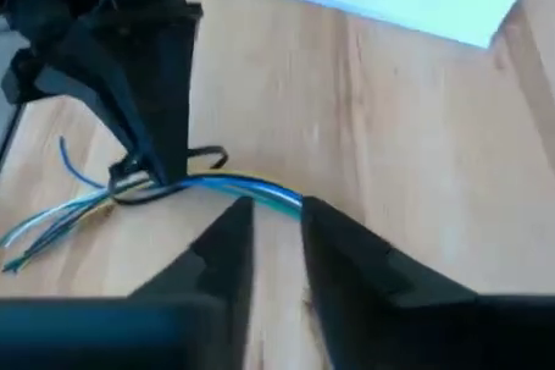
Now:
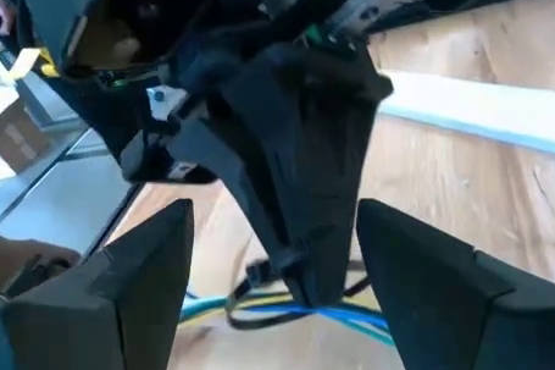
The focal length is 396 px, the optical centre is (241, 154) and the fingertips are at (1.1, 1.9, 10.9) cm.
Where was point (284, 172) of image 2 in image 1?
[124, 100]
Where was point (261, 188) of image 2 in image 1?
[112, 109]
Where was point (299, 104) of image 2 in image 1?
[124, 46]
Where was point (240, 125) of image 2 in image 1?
[84, 68]
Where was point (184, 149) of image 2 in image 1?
[48, 85]
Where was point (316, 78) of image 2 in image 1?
[126, 29]
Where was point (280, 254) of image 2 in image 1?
[134, 154]
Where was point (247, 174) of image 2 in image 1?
[100, 99]
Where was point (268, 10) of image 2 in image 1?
out of view
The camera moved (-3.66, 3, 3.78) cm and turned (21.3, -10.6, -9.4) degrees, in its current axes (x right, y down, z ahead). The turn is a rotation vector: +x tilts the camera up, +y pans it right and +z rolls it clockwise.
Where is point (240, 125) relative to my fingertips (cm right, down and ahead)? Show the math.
In image 1: (84, 68)
Lens distortion: small
Without the rotation = (84, 68) rotated by (-21.3, 10.6, 9.4) degrees = (169, 200)
Shift in y = 200 - 125 = 75 px
Pixels from centre = 200 - 154 = 46 px
Depth = (focal length * move down - pixels from centre * move ahead) / shift = (396 * 3 - 46 * 3.78) / 75 = (1188 - 173.88) / 75 = 1014.12 / 75 = 13.5 cm
Right of the camera = (x - centre x) * depth / focal length = (240 - 241) * 13.5 / 396 = 0.0 cm
Down from the camera = (y - centre y) * depth / focal length = (125 - 154) * 13.5 / 396 = -1.0 cm
Offset = (right, down, depth) - fingertips = (0.0, -1.0, 13.5) - (1.1, 1.9, 10.9) = (-1.1, -2.9, 2.6) cm
Between the fingers? no
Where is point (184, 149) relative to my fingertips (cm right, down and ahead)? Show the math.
In image 1: (48, 85)
Lens distortion: small
Without the rotation = (48, 85) rotated by (-21.3, 10.6, 9.4) degrees = (134, 210)
Shift in y = 210 - 149 = 61 px
Pixels from centre = 210 - 154 = 56 px
Depth = (focal length * move down - pixels from centre * move ahead) / shift = (396 * 3 - 56 * 3.78) / 61 = (1188 - 211.68) / 61 = 976.32 / 61 = 16.0 cm
Right of the camera = (x - centre x) * depth / focal length = (184 - 241) * 16.0 / 396 = -2.3 cm
Down from the camera = (y - centre y) * depth / focal length = (149 - 154) * 16.0 / 396 = -0.2 cm
Offset = (right, down, depth) - fingertips = (-2.3, -0.2, 16.0) - (1.1, 1.9, 10.9) = (-3.4, -2.1, 5.1) cm
Between the fingers? no
